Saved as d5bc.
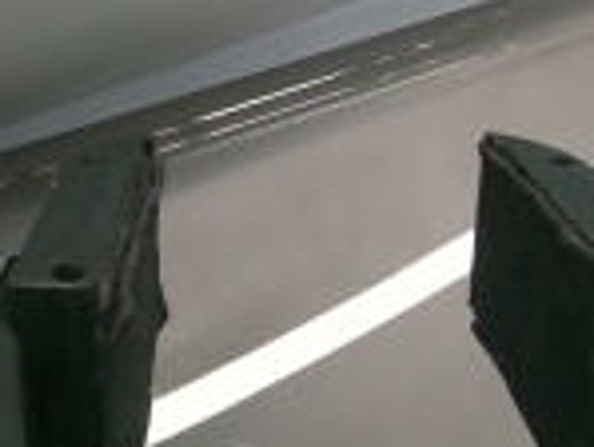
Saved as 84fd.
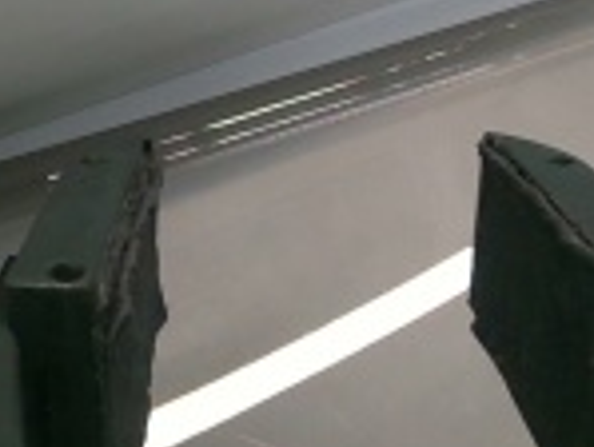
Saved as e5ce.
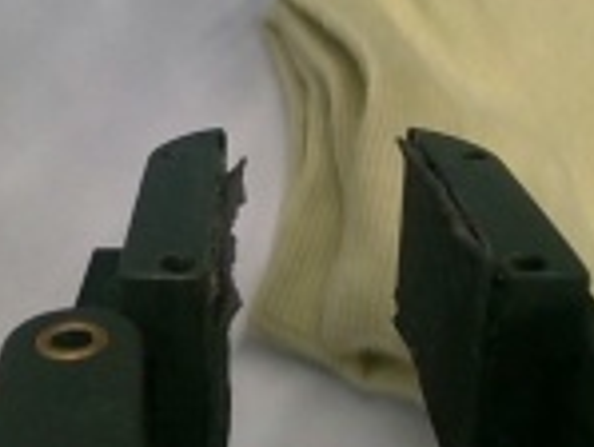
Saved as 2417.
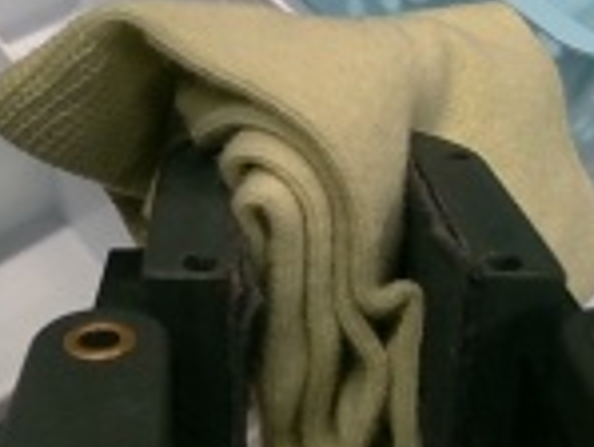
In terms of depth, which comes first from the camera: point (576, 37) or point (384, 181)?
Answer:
point (384, 181)
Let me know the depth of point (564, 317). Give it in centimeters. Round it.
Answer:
8 cm
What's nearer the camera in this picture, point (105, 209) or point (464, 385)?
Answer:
point (464, 385)
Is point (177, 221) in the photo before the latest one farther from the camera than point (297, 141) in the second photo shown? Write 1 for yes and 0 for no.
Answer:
0
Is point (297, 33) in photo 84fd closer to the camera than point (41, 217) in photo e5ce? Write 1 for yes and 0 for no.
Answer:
0
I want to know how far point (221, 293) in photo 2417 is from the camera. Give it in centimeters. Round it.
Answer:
7 cm
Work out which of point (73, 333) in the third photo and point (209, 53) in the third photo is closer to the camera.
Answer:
point (73, 333) in the third photo
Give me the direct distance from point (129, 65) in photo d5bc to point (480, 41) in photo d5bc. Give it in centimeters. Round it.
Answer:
7 cm
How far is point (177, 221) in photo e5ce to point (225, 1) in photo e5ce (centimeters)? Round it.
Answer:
9 cm
